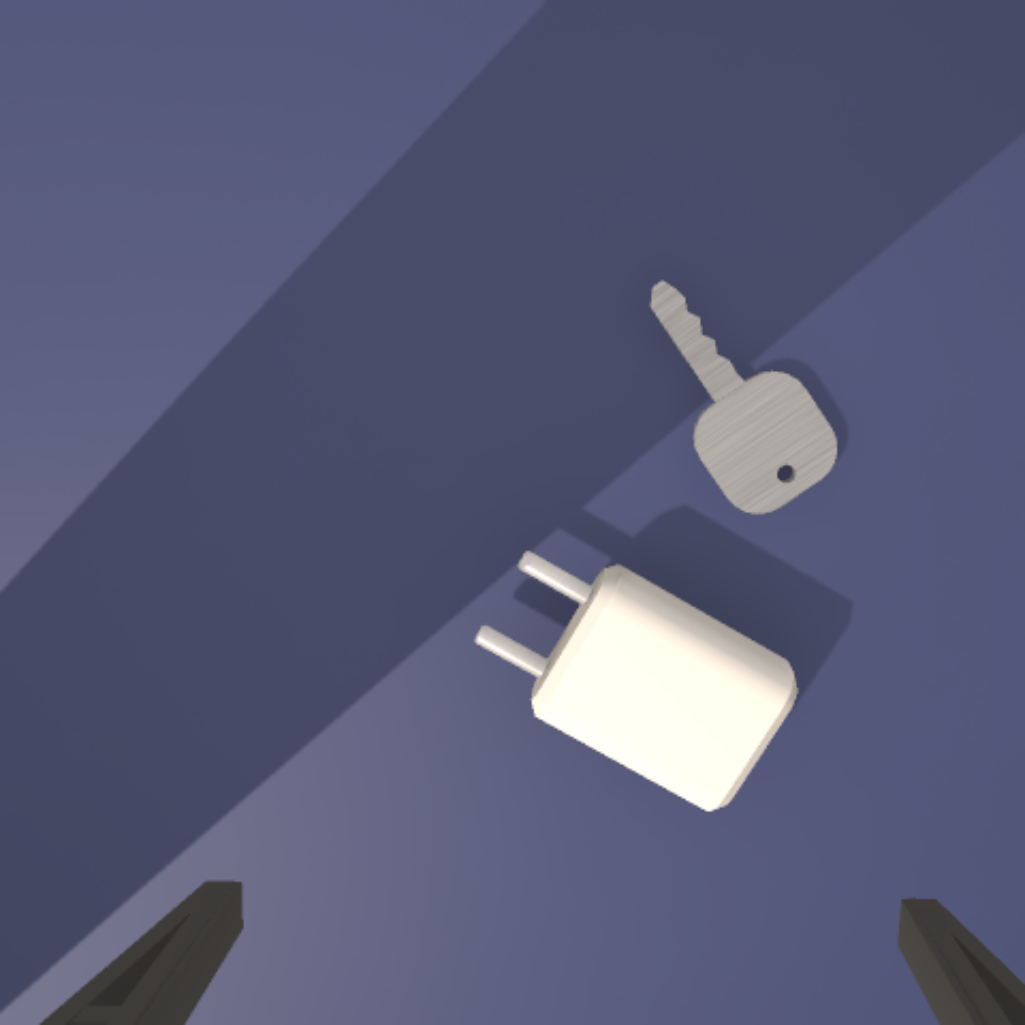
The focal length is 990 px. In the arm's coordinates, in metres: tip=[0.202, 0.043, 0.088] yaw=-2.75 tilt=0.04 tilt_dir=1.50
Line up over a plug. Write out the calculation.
Plug: at (654, 684)
Where the gripper would land: (584, 685)
Offset right in the picture ~ 0.014 m
Offset up in the picture ~ 0.001 m
Picture right, in the arm's axes = (cos(yaw), sin(yaw)) = (cos(-2.75), sin(-2.75)) = (-0.924, -0.382)
Picture up, in the arm's axes = (-sin(yaw), cos(yaw)) = (0.382, -0.924)
Move = offset right * picture right + offset up * picture up = 0.014 * (-0.924, -0.382) + 0.001 * (0.382, -0.924) = (-0.013, -0.006) m
New position = tip + move = (0.202, 0.043) + (-0.013, -0.006) = (0.189, 0.037) m
Distance to move = sqrt((-0.013)**2 + (-0.006)**2) = 0.014 m
Lined up before the move (within 0.02 m)? 0.014 < 0.02, so yes
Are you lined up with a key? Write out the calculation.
Key: at (748, 419)
Where the gripper would land: (584, 685)
Offset right in the picture ~ 0.032 m
Offset up in the picture ~ 0.055 m
Picture right, in the arm's axes = (cos(yaw), sin(yaw)) = (cos(-2.75), sin(-2.75)) = (-0.924, -0.382)
Picture up, in the arm's axes = (-sin(yaw), cos(yaw)) = (0.382, -0.924)
Move = offset right * picture right + offset up * picture up = 0.032 * (-0.924, -0.382) + 0.055 * (0.382, -0.924) = (-0.009, -0.063) m
New position = tip + move = (0.202, 0.043) + (-0.009, -0.063) = (0.193, -0.020) m
Distance to move = sqrt((-0.009)**2 + (-0.063)**2) = 0.064 m
Lined up (within 0.02 m)? 0.064 >= 0.02, so no
